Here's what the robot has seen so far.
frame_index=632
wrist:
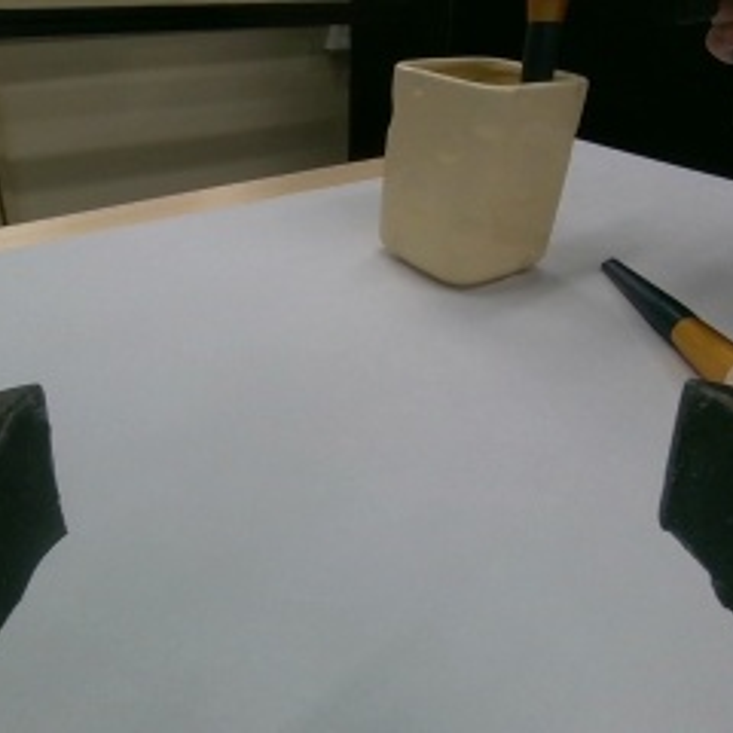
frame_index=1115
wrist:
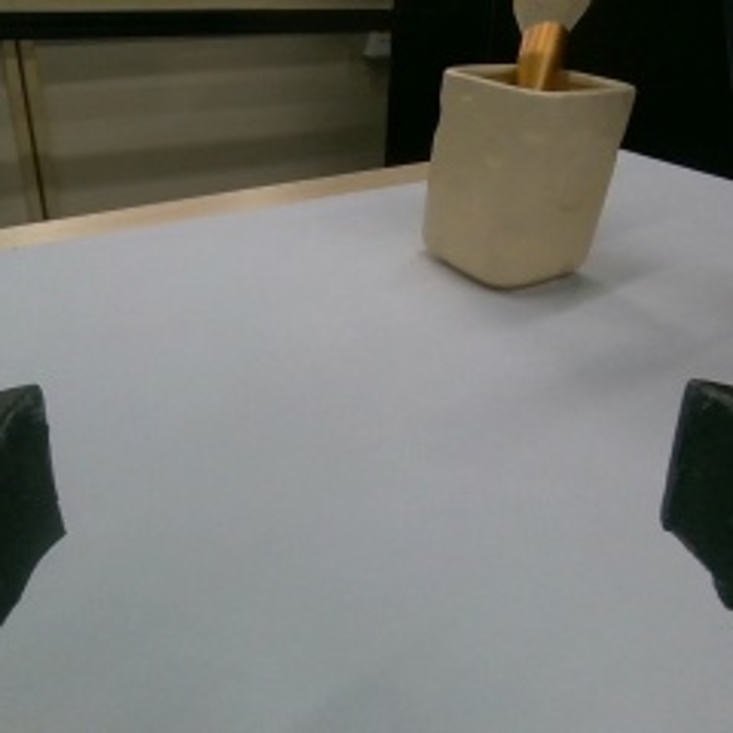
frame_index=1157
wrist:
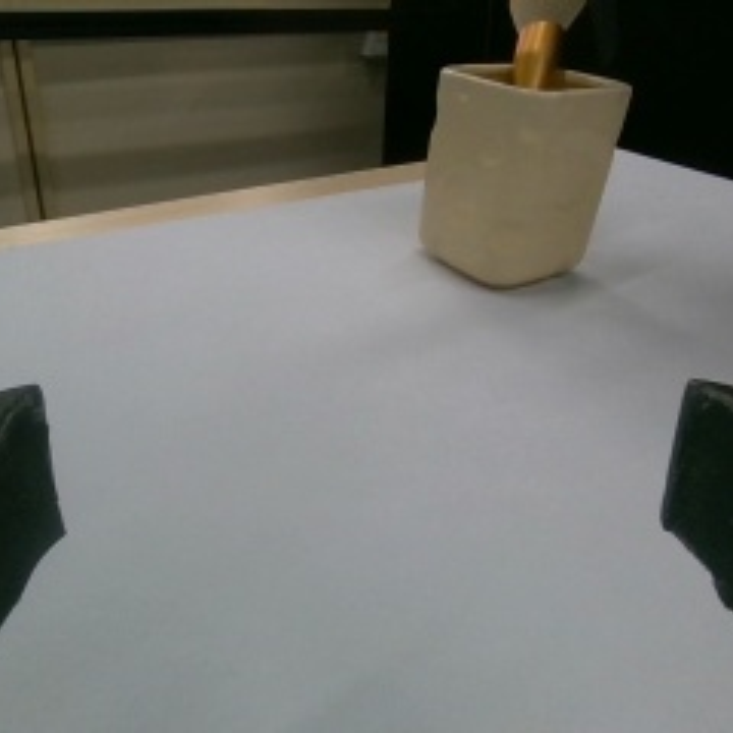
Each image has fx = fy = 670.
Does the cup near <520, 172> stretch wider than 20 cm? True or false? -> false
